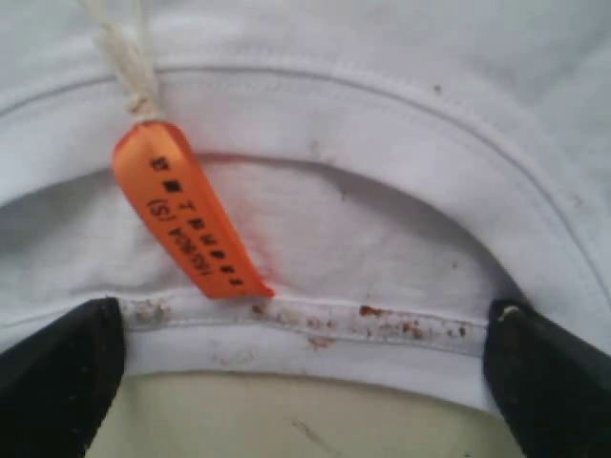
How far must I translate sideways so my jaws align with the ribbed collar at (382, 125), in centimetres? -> 1.3 to the right
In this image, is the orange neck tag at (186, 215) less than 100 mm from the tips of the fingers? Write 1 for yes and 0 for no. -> 1
